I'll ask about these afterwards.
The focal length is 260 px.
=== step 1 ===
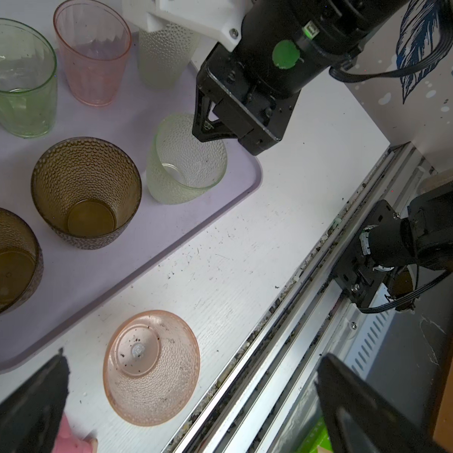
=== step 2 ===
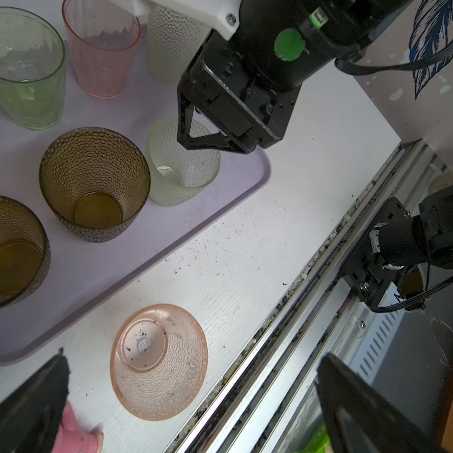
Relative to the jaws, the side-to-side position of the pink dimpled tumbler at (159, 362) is 3.2 centimetres to the left.
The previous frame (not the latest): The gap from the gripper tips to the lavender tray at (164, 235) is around 21.5 centimetres.
